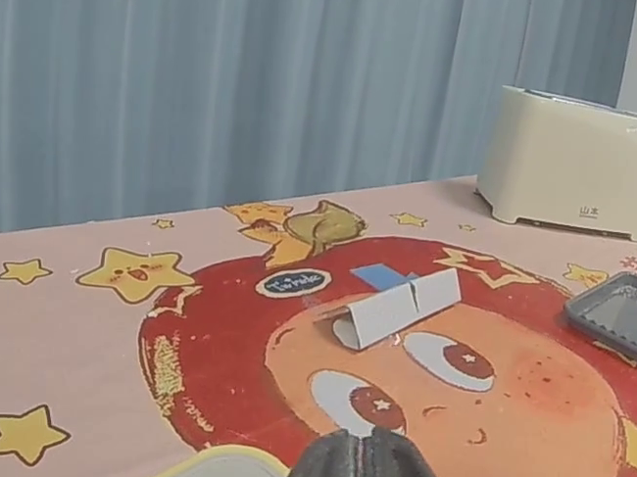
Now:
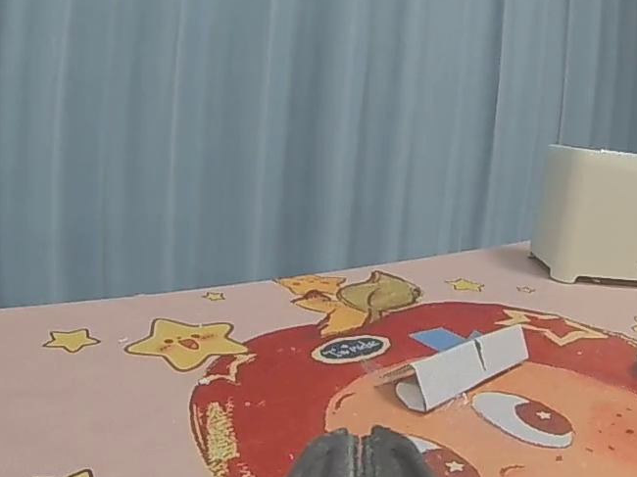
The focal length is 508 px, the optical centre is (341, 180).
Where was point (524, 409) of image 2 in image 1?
[451, 352]
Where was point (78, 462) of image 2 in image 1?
[35, 397]
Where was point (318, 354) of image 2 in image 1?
[262, 287]
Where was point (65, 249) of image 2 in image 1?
[15, 161]
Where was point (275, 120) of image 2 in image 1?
[232, 36]
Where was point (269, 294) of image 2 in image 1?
[218, 221]
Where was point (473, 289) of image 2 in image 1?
[416, 224]
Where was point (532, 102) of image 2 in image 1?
[494, 31]
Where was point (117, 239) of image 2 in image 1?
[68, 153]
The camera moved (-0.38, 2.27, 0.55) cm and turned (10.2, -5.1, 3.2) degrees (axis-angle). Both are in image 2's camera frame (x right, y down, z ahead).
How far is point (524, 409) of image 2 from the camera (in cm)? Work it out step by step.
In image 1: (451, 352)
Lens distortion: too large to triangulate
Estimated depth ≈ 28.5 cm
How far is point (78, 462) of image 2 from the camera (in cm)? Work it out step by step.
In image 1: (35, 397)
Lens distortion: too large to triangulate
Estimated depth ≈ 20.1 cm
